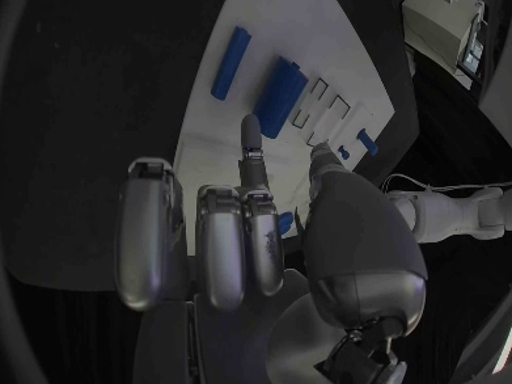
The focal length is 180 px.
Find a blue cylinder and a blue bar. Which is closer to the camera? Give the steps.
Blue cylinder: pixel (284, 85), depth ≈ 15.0 cm
Blue bar: pixel (238, 42), depth ≈ 12.1 cm
Compare the depths: 12.1 < 15.0
Closer: blue bar
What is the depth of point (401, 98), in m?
0.343
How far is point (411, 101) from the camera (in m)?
0.384
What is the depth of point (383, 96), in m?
0.294
